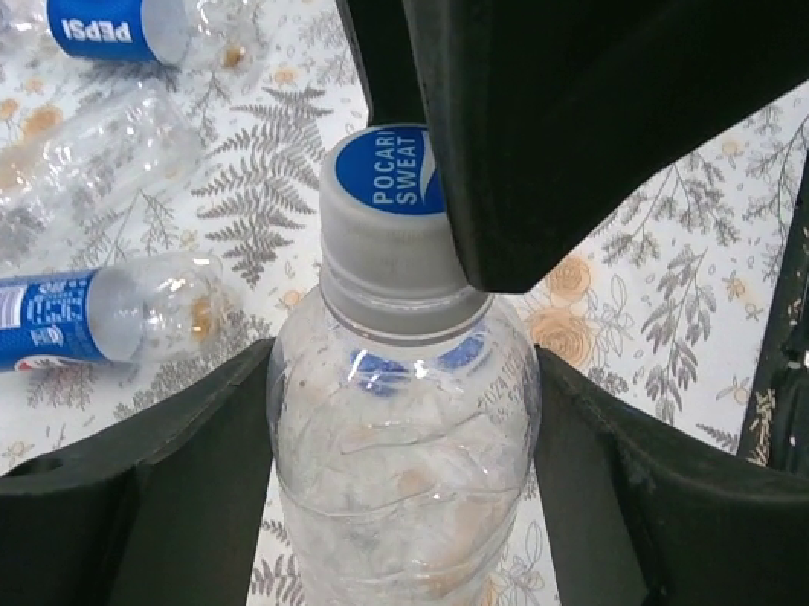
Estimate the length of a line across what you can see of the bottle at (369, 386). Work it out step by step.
Physical size: about 5.8 cm
Edges: (267, 386), (539, 386)
Size in pixels = 539 - 267 = 272 px
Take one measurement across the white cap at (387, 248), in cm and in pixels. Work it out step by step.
Physical size: about 3.6 cm
Edges: (346, 138), (420, 335)
Size in pixels = sqrt((420 - 346)^2 + (335 - 138)^2) = 210 px
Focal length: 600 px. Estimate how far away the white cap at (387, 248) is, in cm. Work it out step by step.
Distance from the camera = focal length * physical size / size in pixels = 600 * 3.6 / 210 = 10.3 cm
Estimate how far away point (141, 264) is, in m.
0.39
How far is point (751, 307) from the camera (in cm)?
34.5
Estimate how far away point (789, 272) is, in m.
0.35
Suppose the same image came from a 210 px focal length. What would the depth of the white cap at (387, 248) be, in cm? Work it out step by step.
Distance from the camera = focal length * physical size / size in pixels = 210 * 3.6 / 210 = 3.6 cm
